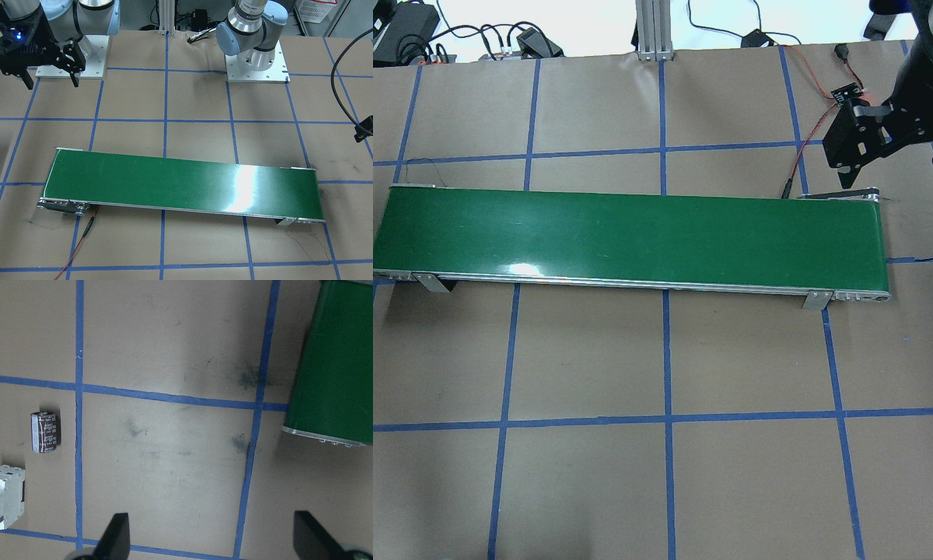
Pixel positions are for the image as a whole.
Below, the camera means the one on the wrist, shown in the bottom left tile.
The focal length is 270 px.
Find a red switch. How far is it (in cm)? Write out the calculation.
Pixel: (10, 493)
Endpoints: (12, 467), (12, 524)
Span in pixels = 524 − 467 = 57 px
True span ≈ 8.2 cm
Depth = focal length × true span ÷ span in pixels = 270 × 8.2 ÷ 57 = 38.8 cm
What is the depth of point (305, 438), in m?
0.362
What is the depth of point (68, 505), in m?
0.407
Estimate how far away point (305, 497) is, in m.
0.380
